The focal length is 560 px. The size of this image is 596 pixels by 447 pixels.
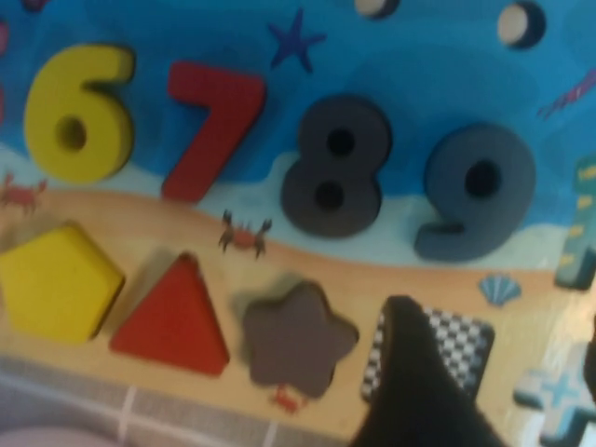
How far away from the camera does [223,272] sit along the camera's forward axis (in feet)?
0.570

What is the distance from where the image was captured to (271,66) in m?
0.161

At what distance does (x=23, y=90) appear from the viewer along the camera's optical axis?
6.75 inches

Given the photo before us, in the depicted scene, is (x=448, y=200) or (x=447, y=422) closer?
(x=447, y=422)

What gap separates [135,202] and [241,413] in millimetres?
76

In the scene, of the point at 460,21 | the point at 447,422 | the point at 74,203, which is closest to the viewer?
the point at 447,422

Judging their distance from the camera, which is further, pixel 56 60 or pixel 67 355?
pixel 67 355

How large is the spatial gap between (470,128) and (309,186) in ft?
0.156

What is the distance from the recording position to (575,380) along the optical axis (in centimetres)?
17.0

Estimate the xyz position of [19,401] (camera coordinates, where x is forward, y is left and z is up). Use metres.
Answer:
(0.192, 0.092, -0.058)

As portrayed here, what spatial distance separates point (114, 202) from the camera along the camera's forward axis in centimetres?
17.3

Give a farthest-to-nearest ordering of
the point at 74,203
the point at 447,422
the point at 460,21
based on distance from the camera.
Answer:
1. the point at 74,203
2. the point at 460,21
3. the point at 447,422

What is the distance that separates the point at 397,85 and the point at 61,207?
0.354 feet

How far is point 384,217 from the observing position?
16.7 cm

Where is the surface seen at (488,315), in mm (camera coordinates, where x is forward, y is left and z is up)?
(169, -59, -25)

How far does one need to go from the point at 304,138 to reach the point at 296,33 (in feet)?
0.097

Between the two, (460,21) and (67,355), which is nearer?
(460,21)

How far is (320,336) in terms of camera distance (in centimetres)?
16.9

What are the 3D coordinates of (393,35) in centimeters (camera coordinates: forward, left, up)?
(15.7, -2.8, 5.4)

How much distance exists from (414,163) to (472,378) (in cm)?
6.8

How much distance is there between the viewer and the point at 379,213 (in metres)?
0.166

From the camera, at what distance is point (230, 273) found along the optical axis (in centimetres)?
17.4

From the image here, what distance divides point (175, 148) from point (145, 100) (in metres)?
0.016
